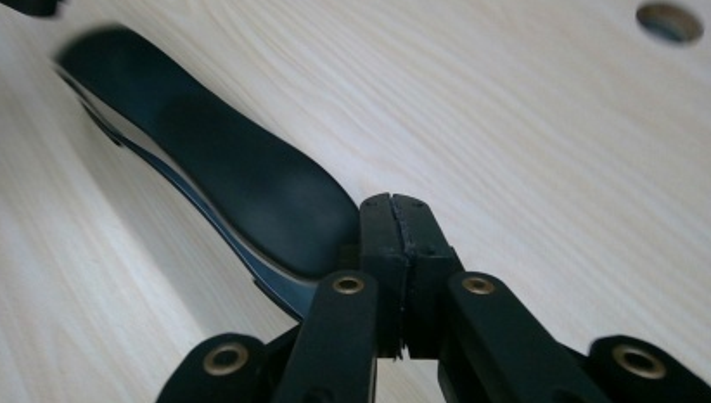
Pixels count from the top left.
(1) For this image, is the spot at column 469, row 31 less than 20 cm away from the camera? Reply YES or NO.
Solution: NO.
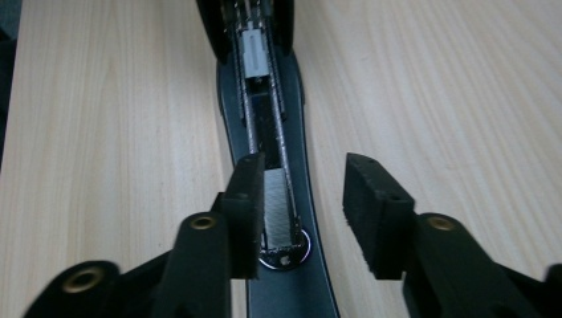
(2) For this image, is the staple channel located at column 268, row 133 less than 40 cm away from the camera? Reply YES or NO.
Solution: YES.
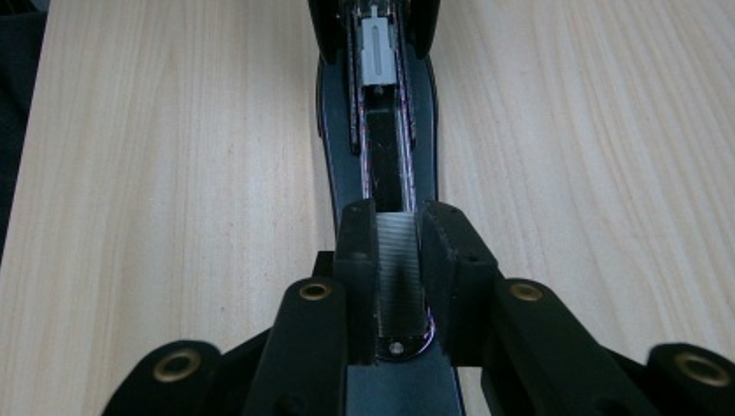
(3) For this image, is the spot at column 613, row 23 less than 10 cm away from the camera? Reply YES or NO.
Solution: NO.
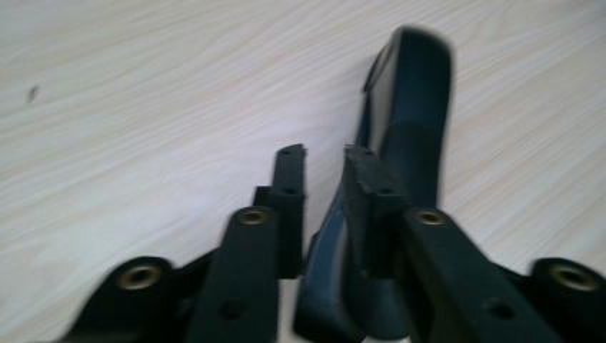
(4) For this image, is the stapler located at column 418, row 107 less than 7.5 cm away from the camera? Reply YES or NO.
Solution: NO.
